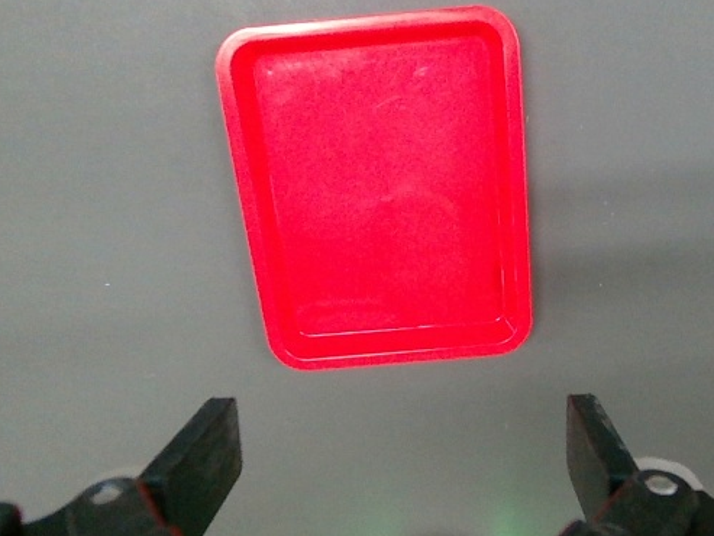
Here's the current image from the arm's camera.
Question: How far are the tips of the gripper jaws from the red tray @ (378, 184)? Measure in inches. Just the number.
Answer: 15.6

